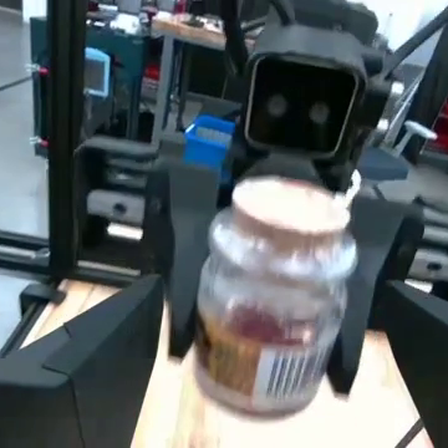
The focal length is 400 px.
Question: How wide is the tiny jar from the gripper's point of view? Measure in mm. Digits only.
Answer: 37

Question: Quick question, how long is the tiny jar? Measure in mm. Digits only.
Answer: 62

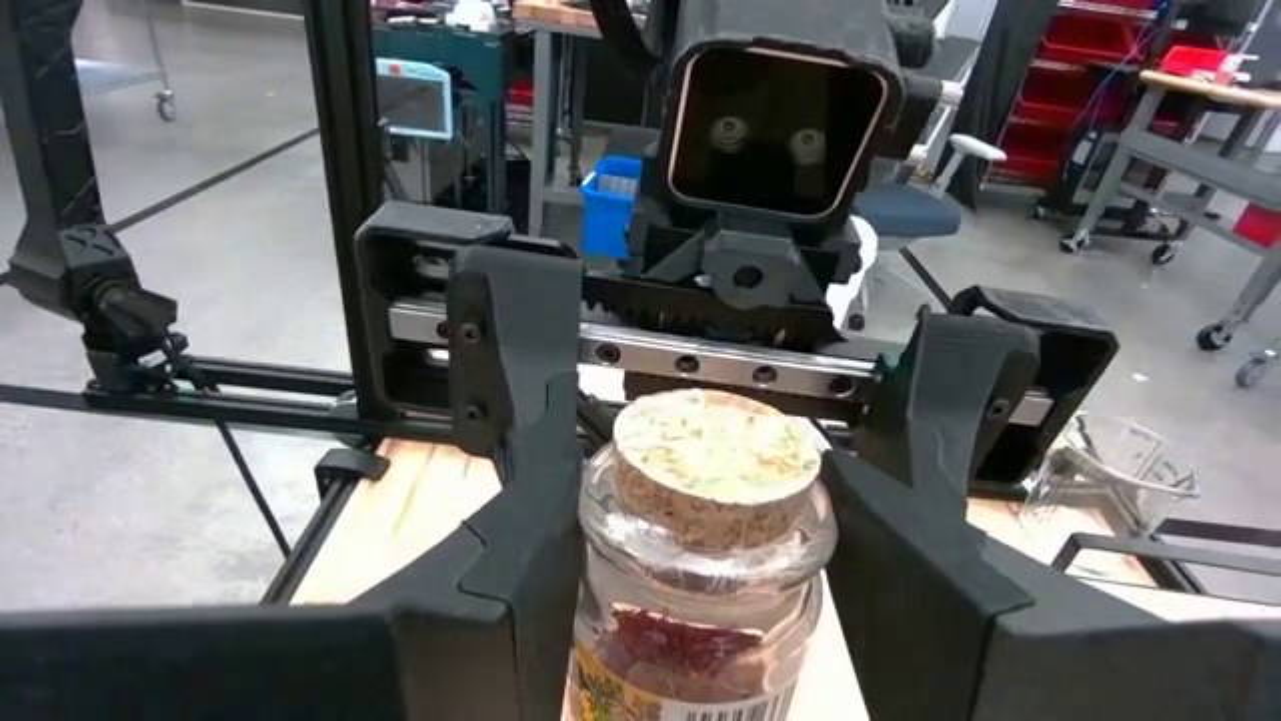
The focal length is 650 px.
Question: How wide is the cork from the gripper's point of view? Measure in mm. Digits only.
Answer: 27

